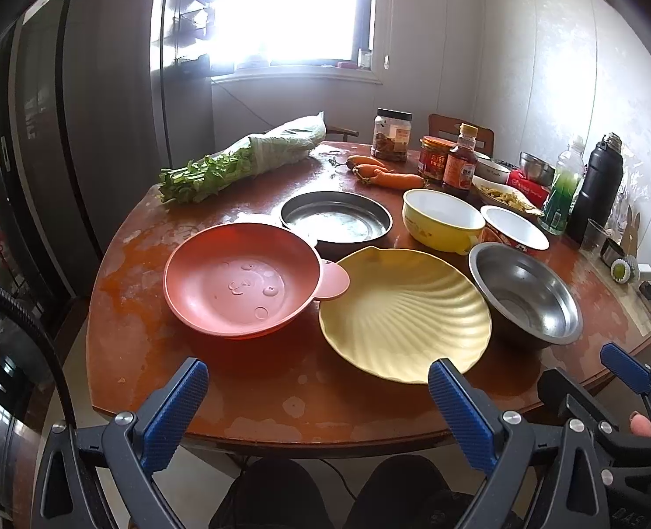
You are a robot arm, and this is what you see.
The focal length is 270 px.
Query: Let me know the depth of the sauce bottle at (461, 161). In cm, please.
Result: approx. 45.2 centimetres
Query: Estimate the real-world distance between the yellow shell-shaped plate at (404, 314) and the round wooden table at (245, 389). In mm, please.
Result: approx. 142 millimetres
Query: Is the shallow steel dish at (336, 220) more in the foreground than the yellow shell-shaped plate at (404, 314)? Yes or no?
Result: no
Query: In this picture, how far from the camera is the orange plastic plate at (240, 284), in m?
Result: approx. 0.236 metres
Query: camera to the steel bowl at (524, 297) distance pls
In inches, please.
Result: approx. 10.0 inches
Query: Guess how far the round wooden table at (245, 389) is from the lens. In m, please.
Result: approx. 0.162 metres
